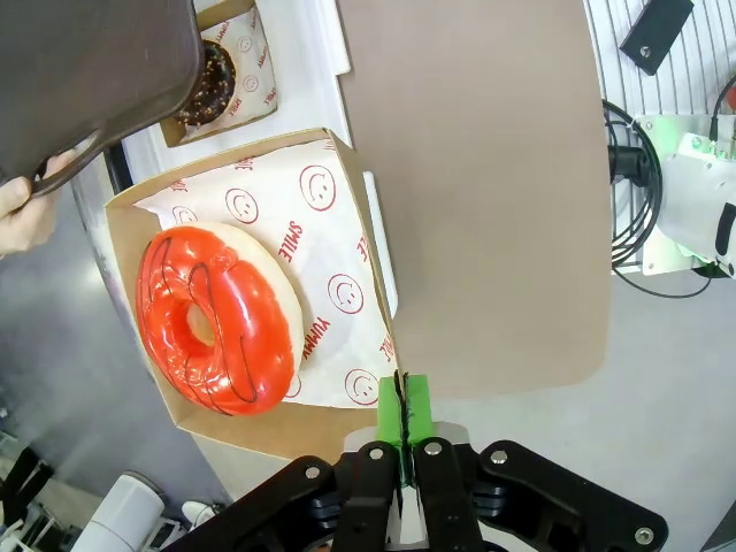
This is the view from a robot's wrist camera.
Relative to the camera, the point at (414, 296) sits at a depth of 18.6 inches.
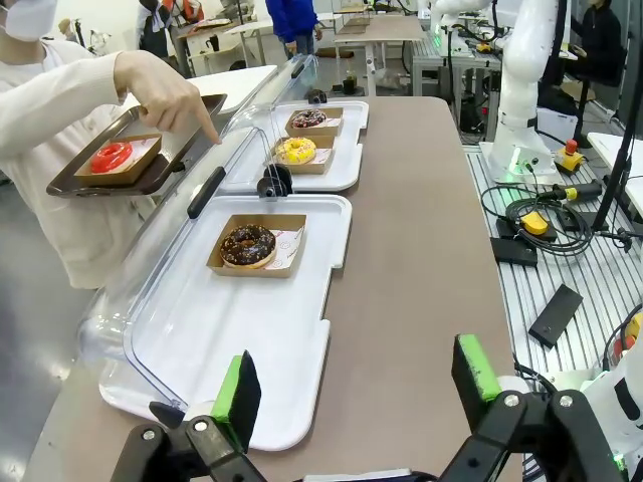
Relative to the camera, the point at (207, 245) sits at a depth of 25.2 inches.
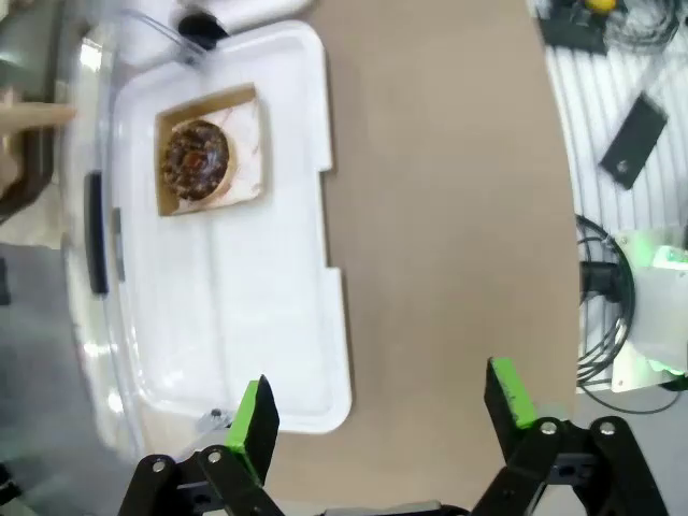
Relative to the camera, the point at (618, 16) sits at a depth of 15.9 inches.
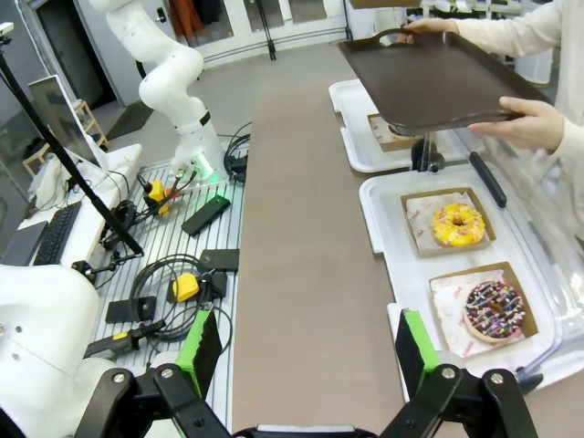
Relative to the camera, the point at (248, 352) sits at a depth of 18.9 inches.
